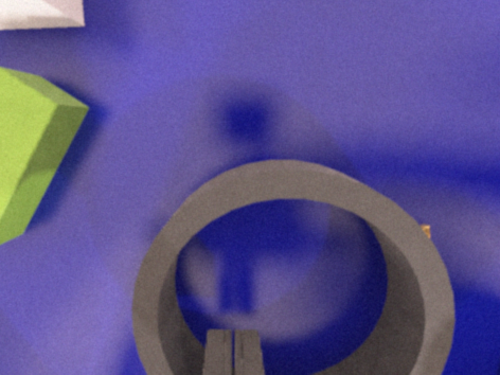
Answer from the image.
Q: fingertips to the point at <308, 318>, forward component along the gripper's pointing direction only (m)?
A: 0.015 m
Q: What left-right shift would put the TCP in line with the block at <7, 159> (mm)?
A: left by 66 mm
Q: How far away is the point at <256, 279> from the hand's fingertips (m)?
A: 0.025 m
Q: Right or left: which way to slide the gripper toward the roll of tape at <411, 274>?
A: right
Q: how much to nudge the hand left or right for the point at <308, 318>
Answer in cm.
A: right by 2.8 cm
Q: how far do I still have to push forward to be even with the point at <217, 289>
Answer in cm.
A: 1.7 cm
